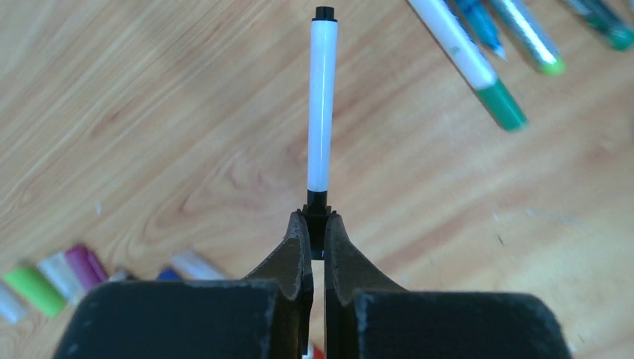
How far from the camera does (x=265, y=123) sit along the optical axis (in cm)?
18.5

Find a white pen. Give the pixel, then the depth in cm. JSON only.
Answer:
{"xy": [322, 105], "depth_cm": 12.7}

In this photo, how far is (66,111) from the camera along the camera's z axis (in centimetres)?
18.9

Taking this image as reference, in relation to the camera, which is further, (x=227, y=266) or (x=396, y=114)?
(x=227, y=266)

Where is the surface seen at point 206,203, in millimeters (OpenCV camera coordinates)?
(-73, 13, 203)

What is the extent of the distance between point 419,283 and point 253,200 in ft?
0.398

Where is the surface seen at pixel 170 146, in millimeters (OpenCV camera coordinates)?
(-92, -21, 193)

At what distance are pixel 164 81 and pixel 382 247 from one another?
0.162 m

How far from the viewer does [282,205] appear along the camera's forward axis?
20.1cm

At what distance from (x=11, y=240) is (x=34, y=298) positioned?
4.3 centimetres

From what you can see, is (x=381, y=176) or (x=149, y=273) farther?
(x=149, y=273)

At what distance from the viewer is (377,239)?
0.205m

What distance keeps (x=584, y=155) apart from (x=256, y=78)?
189mm

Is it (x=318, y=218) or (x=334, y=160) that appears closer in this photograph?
(x=318, y=218)

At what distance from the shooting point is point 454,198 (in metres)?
0.193

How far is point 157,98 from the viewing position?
18.4 centimetres

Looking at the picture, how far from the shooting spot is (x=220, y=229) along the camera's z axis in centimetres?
20.9

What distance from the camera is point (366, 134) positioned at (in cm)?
18.4
